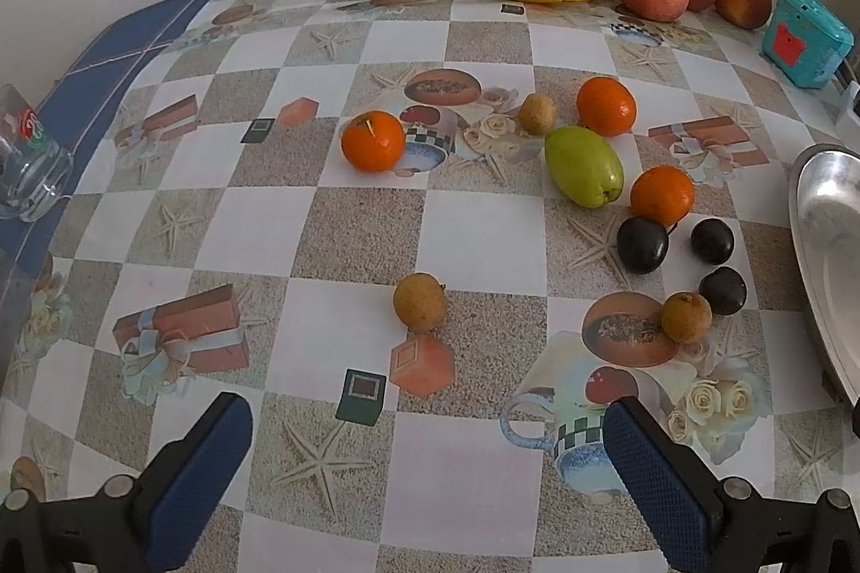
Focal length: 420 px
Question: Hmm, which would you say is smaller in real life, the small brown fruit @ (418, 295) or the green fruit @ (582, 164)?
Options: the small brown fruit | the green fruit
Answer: the small brown fruit

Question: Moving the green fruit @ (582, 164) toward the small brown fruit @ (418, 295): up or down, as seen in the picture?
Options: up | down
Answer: down

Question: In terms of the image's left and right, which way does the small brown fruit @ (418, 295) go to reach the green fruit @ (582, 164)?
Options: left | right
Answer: right

